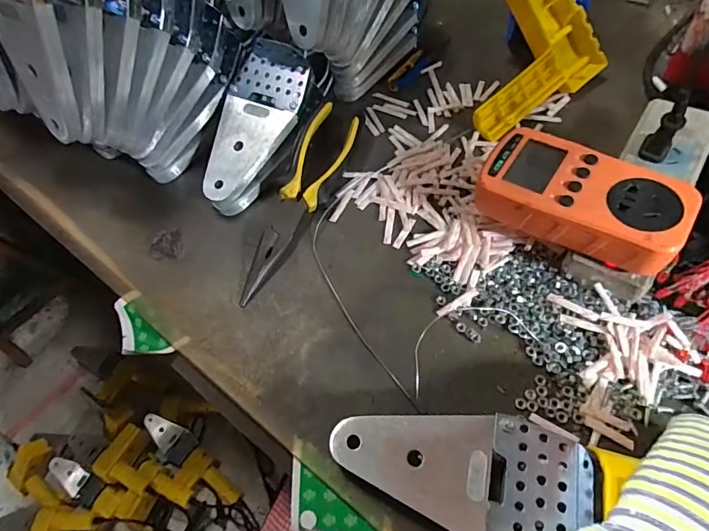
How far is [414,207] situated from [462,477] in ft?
0.660

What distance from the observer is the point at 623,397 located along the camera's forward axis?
26.8cm

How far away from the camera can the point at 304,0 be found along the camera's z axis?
325 mm

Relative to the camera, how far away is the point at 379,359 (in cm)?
29.4

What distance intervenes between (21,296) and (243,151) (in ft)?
3.879

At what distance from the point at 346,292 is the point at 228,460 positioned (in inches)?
34.55

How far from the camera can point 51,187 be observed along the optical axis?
39.2cm

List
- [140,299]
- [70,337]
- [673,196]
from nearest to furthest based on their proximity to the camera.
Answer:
[673,196] < [140,299] < [70,337]

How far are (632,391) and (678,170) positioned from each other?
6.59 inches

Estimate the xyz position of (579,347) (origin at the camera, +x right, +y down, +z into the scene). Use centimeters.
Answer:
(15.0, 5.4, 28.2)

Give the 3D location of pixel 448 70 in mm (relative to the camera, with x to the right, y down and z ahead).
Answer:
(94, -195, 424)

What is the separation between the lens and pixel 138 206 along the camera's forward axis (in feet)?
1.231

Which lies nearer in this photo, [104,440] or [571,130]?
[571,130]

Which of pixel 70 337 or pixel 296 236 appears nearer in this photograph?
pixel 296 236

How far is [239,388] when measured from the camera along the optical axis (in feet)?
0.952

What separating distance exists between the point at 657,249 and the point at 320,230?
22.8 centimetres

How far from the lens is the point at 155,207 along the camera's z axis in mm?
376

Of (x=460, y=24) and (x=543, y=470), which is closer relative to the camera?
(x=543, y=470)

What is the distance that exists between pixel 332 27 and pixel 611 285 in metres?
0.285

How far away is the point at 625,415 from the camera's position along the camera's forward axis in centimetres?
26.5

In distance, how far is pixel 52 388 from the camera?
109.5 centimetres

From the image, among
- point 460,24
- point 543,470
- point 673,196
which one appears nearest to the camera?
point 543,470

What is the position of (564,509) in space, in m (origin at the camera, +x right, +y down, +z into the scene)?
(0.110, 0.128, 0.223)
